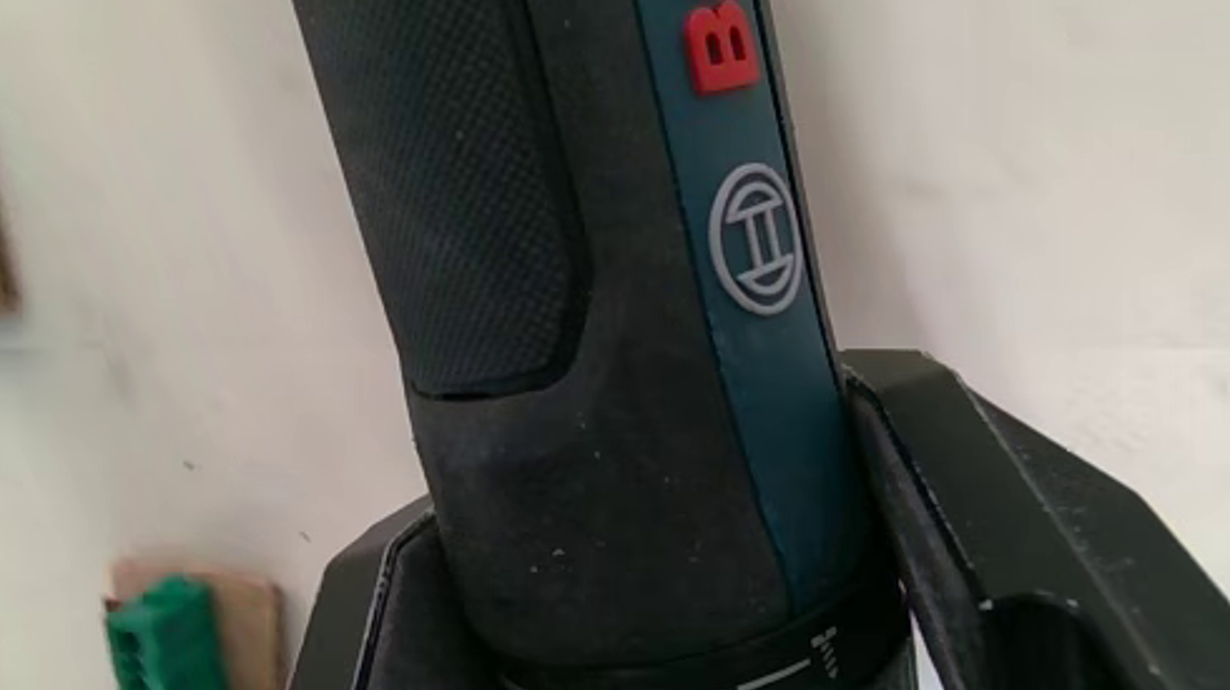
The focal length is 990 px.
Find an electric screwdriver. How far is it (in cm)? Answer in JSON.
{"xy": [530, 3], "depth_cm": 6.3}
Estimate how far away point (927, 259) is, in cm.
10.6
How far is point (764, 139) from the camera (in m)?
0.071
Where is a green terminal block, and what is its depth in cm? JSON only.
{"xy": [164, 631], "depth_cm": 14.0}
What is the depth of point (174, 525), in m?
0.148
